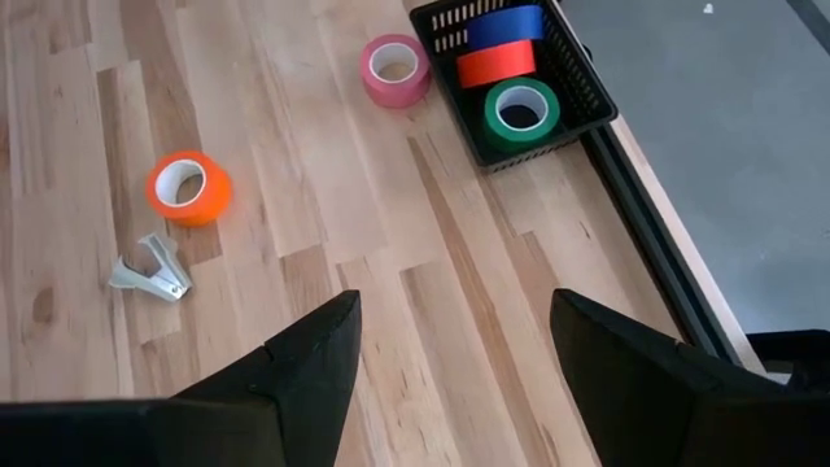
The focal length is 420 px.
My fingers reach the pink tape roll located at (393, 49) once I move 1.4 inches left, 3.1 inches up and 12.5 inches forward.
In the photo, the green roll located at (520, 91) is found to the right of the gripper.
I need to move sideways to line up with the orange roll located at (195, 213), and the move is 7.7 inches left.
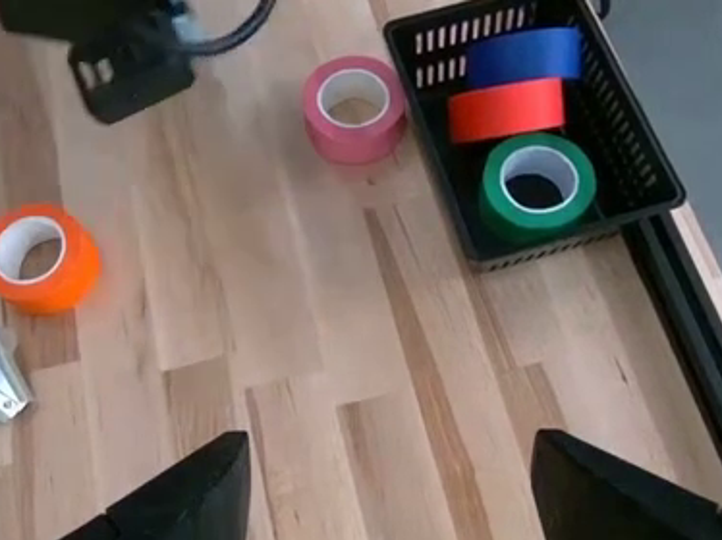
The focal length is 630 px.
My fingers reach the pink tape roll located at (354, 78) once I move 0.1 inches left, 3.0 inches up and 12.6 inches forward.
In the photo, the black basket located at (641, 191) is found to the right of the gripper.
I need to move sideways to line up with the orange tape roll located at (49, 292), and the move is 6.8 inches left.
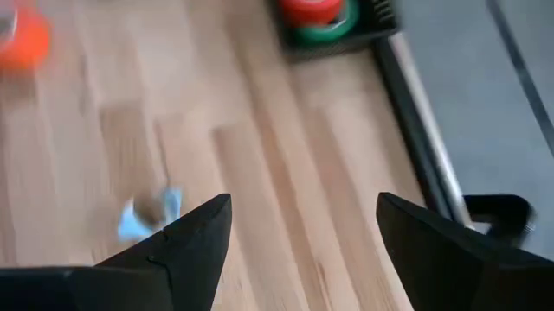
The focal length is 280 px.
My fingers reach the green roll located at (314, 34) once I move 0.8 inches right, 2.8 inches up and 7.6 inches forward.
